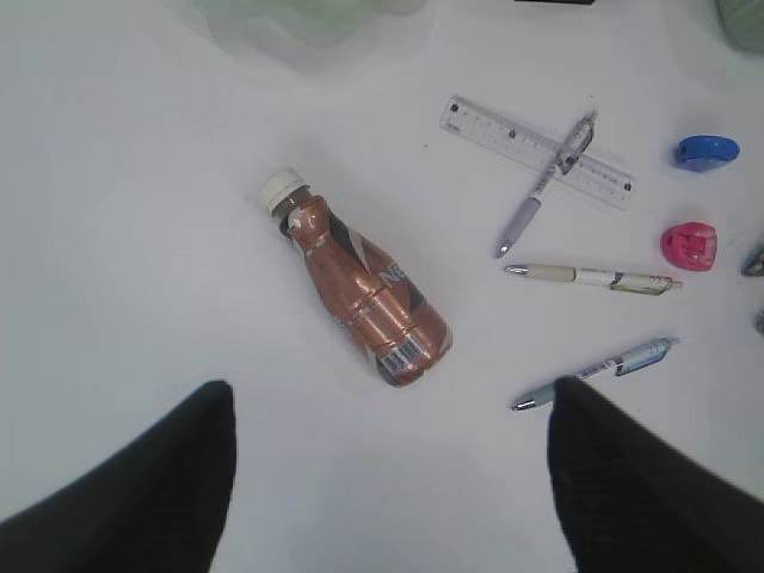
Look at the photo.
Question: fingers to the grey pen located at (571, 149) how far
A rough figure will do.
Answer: approx. 40 cm

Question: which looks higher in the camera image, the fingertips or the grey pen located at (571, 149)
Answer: the grey pen located at (571, 149)

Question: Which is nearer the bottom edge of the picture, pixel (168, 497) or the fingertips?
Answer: pixel (168, 497)

